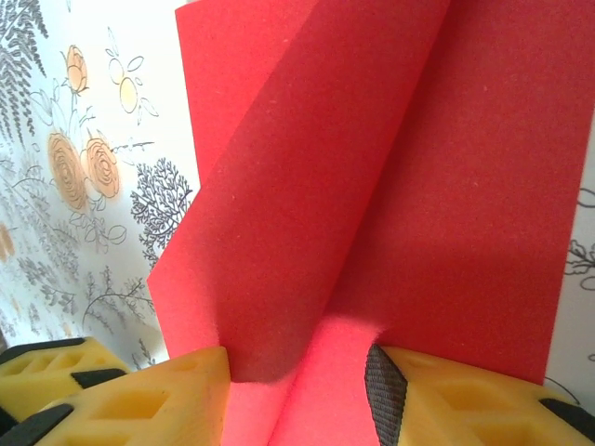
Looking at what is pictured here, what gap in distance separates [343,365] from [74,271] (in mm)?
189

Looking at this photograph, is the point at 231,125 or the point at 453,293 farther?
the point at 231,125

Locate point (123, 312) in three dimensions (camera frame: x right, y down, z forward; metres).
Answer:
(-0.092, 0.047, 0.187)

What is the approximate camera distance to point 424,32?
0.062 metres

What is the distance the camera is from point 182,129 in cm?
11.4

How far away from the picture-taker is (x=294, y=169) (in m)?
0.077

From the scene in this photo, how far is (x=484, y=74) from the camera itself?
0.060 meters

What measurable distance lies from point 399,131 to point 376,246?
2.5 centimetres

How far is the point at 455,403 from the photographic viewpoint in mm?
70

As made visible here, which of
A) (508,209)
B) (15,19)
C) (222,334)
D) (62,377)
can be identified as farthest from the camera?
(15,19)

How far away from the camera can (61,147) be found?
0.177m

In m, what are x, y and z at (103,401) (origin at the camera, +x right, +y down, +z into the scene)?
(-0.035, 0.032, 0.063)

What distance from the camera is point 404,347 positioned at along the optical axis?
0.278 feet

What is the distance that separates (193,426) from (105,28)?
0.130 m

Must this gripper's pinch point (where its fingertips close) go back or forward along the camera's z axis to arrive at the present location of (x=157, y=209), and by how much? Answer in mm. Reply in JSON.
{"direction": "forward", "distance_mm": 44}

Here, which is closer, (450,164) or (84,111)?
(450,164)

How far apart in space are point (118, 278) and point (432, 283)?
0.512 ft

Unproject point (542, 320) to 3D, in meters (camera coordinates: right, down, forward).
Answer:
(0.044, 0.018, 0.065)

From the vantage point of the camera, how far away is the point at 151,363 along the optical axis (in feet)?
0.600

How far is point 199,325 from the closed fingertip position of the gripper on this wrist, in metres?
0.030

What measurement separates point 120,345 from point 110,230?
0.244 ft

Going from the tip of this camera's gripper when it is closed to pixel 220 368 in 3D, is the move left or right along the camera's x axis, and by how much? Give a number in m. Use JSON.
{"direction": "left", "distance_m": 0.020}

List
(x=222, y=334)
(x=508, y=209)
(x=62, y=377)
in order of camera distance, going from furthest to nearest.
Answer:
(x=62, y=377)
(x=222, y=334)
(x=508, y=209)

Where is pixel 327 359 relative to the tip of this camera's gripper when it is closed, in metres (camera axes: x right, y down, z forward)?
(0.006, 0.002, 0.005)

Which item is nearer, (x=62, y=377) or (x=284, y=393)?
(x=284, y=393)

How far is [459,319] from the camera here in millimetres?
75
